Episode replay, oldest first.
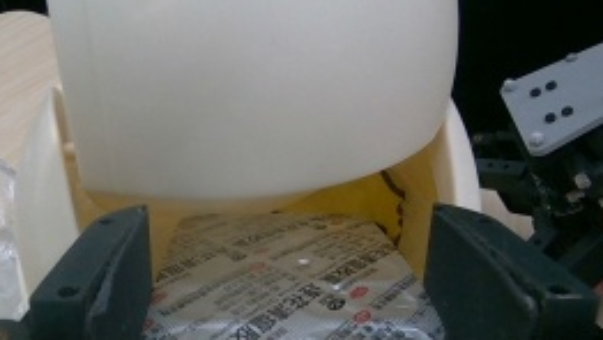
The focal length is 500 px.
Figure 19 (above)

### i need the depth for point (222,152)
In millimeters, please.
Approximately 97 millimetres

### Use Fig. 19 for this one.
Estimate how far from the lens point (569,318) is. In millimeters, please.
Approximately 71 millimetres

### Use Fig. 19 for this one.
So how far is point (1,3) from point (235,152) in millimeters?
Approximately 1442 millimetres

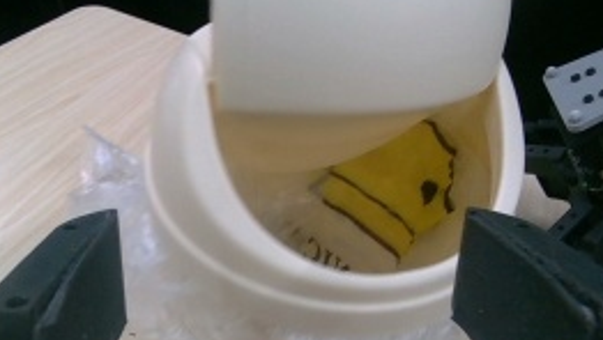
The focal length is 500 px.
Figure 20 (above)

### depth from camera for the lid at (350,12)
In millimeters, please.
Approximately 133 millimetres

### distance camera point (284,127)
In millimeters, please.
Approximately 152 millimetres

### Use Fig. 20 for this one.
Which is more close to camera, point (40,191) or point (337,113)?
Point (337,113)

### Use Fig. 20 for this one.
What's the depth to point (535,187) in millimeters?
Approximately 413 millimetres

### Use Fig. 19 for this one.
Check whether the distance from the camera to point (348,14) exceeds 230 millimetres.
No

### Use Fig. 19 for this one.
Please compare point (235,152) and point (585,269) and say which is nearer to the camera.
Point (235,152)

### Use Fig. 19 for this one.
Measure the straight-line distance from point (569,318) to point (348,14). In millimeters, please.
Approximately 63 millimetres

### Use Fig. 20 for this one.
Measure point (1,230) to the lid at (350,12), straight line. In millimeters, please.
Approximately 273 millimetres

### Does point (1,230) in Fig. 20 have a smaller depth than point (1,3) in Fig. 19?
Yes

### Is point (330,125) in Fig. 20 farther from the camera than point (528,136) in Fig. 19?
No

